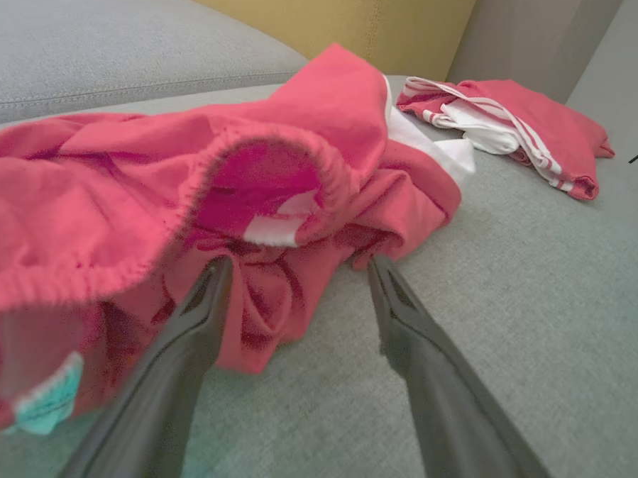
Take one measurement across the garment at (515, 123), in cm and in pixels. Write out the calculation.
True size ≈ 16.4 cm
Endpoints: (430, 80), (595, 164)
Size in the image = √((595 - 430)² + (164 - 80)²) = 185 px
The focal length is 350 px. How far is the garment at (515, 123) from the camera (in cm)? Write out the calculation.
Depth = focal length · true size / size in the image = 350 · 16.4 / 185 = 31.0 cm
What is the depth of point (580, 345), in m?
0.167
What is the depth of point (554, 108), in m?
0.355
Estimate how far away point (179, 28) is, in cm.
56.8
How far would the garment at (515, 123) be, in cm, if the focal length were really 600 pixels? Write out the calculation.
Depth = focal length · true size / size in the image = 600 · 16.4 / 185 = 53.2 cm
